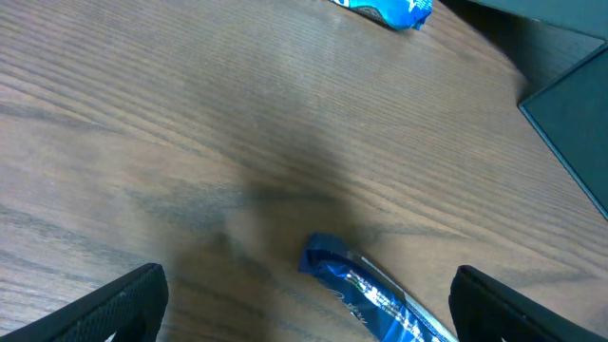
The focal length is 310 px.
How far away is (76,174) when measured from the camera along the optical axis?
0.183 meters

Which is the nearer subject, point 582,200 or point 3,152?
point 3,152

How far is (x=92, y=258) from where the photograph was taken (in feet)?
0.556

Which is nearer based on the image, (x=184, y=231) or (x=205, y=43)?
(x=184, y=231)

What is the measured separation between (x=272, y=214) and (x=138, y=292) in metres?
0.123

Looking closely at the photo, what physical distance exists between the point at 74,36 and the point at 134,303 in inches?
8.72

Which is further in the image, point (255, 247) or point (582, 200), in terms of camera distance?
point (582, 200)

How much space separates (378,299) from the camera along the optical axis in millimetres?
182

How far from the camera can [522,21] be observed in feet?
1.153

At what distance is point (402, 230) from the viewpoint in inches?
8.63

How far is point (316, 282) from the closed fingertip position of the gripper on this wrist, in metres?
0.104

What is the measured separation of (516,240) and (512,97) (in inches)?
5.73

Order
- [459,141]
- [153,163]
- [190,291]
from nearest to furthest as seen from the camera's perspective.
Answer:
[190,291]
[153,163]
[459,141]

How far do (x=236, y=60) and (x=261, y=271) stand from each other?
15.8 centimetres

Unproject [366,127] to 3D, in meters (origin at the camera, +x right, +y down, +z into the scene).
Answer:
(0.048, -0.035, 0.244)

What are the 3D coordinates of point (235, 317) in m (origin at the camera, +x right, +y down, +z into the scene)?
(-0.040, 0.083, 0.175)

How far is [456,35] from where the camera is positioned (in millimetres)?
313

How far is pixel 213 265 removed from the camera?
182 millimetres

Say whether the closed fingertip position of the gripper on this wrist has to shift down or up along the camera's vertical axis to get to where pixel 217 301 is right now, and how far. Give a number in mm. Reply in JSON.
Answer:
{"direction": "down", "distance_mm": 41}

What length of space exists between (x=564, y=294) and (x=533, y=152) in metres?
0.121

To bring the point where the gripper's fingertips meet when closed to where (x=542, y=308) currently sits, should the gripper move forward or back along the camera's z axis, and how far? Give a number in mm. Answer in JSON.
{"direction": "back", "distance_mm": 29}

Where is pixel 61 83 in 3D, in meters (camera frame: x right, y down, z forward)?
(-0.161, -0.058, 0.201)

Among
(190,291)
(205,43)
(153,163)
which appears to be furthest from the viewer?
(205,43)

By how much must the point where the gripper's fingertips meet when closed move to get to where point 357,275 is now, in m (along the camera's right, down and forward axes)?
(0.032, 0.027, 0.087)

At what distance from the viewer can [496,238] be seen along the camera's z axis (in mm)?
235

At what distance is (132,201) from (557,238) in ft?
1.042

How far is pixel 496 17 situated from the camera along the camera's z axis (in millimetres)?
341
